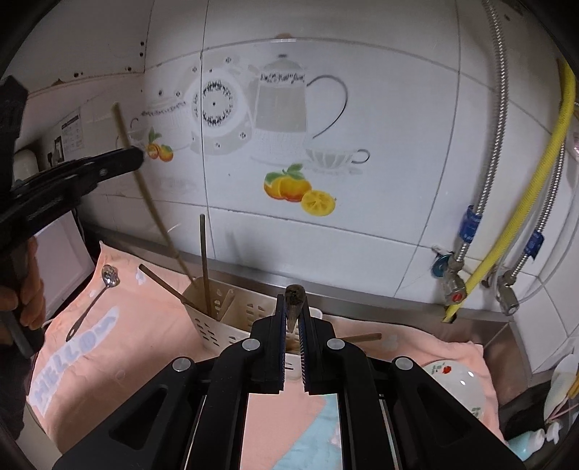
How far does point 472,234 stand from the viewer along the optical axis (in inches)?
8.28

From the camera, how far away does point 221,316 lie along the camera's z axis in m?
0.34

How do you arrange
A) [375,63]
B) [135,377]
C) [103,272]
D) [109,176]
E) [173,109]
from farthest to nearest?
[103,272]
[135,377]
[173,109]
[375,63]
[109,176]

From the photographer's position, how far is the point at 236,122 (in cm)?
25.4

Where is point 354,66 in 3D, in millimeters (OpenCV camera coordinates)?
(73, -202, 181)

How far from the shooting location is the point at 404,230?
0.28 meters

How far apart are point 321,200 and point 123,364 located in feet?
1.53

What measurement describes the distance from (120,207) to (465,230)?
0.66 m

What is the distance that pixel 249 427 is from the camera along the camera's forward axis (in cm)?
25.5

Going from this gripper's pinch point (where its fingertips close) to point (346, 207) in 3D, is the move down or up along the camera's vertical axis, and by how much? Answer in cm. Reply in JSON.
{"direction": "up", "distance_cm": 8.8}

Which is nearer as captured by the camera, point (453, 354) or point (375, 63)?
point (375, 63)

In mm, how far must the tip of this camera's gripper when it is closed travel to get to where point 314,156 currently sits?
198

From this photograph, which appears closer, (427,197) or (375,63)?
(375,63)

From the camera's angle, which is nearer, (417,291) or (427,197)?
(427,197)

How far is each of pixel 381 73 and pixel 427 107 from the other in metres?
0.07

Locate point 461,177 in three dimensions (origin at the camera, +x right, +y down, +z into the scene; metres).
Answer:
(0.221, -0.088, 0.212)

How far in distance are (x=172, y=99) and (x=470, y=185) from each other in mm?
439

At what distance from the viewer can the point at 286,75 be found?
0.677ft

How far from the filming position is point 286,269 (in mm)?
373

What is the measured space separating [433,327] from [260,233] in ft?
1.16

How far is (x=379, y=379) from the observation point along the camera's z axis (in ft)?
0.20

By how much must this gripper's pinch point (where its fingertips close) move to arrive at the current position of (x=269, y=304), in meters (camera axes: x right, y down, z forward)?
(-0.030, 0.047, 0.183)

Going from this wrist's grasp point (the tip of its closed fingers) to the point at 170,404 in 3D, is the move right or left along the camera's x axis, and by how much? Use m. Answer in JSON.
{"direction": "left", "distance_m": 0.033}

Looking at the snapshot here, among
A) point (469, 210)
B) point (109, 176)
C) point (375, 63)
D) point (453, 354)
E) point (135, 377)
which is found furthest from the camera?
point (453, 354)

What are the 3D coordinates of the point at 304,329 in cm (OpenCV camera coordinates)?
(0.7, 3.5, 8.9)

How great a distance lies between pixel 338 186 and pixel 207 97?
0.22 meters

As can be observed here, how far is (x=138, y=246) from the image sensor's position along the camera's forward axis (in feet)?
1.39
